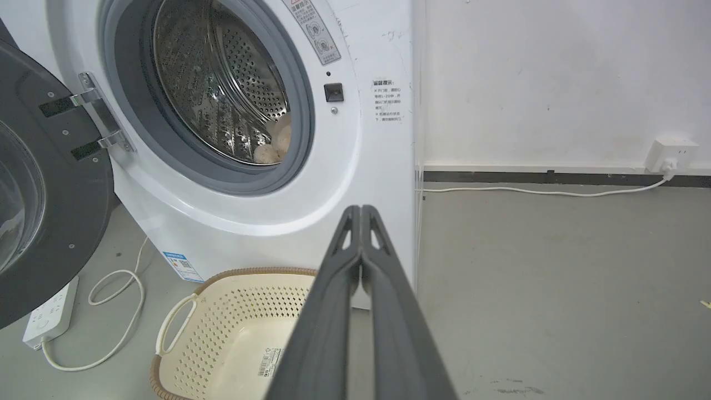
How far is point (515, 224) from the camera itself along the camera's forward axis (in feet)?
2.46

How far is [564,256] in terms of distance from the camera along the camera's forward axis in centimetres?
64.4

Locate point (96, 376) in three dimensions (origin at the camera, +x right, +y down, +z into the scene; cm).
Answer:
(-56.3, 39.7, 56.7)

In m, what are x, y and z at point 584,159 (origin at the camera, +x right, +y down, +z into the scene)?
(0.687, -0.112, 0.784)

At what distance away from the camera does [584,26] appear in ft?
2.00

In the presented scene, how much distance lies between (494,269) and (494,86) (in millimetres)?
487

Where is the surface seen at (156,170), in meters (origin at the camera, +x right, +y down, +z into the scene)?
(-0.368, -0.050, 0.507)

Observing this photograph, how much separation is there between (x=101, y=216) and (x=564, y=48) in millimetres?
1056

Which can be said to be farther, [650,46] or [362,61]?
[650,46]

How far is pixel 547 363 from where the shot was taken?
477 millimetres

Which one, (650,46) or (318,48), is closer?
(318,48)

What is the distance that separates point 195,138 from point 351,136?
1.187 feet

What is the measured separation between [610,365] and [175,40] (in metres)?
0.97

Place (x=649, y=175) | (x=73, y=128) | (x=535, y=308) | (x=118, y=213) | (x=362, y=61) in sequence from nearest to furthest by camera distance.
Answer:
1. (x=362, y=61)
2. (x=73, y=128)
3. (x=535, y=308)
4. (x=649, y=175)
5. (x=118, y=213)

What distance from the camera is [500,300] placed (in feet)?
1.92

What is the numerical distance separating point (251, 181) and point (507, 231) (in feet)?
2.19

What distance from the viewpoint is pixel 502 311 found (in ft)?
1.86

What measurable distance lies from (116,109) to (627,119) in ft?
3.82

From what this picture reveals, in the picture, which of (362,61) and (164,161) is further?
(164,161)

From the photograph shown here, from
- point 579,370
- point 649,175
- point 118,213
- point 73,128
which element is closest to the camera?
point 73,128

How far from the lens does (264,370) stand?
532 mm

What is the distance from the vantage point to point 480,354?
0.51 meters

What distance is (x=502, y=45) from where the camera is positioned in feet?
2.21
